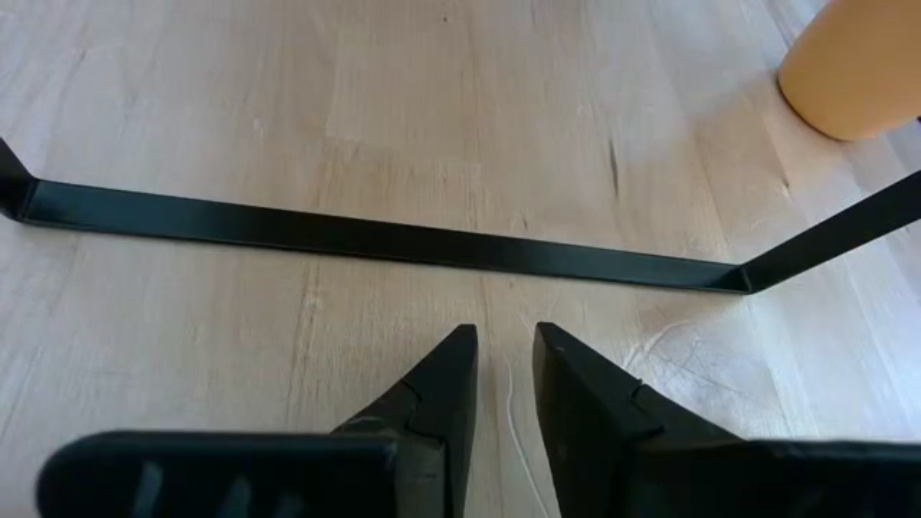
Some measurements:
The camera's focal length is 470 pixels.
Moving the tan cup seen at (852, 62) and the black frame bar seen at (39, 202) only sideways so that one eclipses the other as seen from the camera, which does the eclipsing, the black frame bar seen at (39, 202) or the tan cup seen at (852, 62)?

the black frame bar

Rebuilding this photo as paper cutout layers, should the black frame bar seen at (39, 202) be placed behind the tan cup seen at (852, 62)?

no

Scanning sideways across the image, starting from which edge, right or left, would the tan cup seen at (852, 62) turn up sooner?

right

To find the tan cup seen at (852, 62) in the image after spotting the black frame bar seen at (39, 202), should I look right or left?

right

